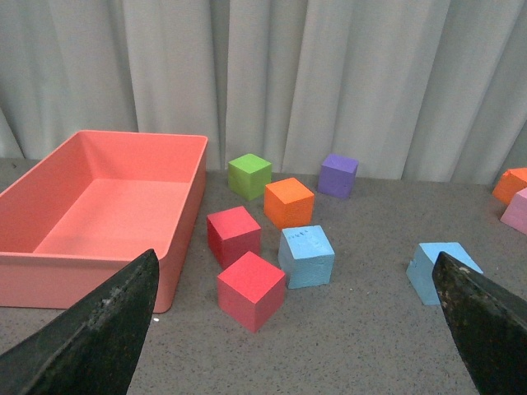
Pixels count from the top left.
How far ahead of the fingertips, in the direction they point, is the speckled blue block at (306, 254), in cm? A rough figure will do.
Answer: About 26 cm
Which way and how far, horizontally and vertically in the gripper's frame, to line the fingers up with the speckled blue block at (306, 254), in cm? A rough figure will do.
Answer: Right: 5 cm, down: 20 cm
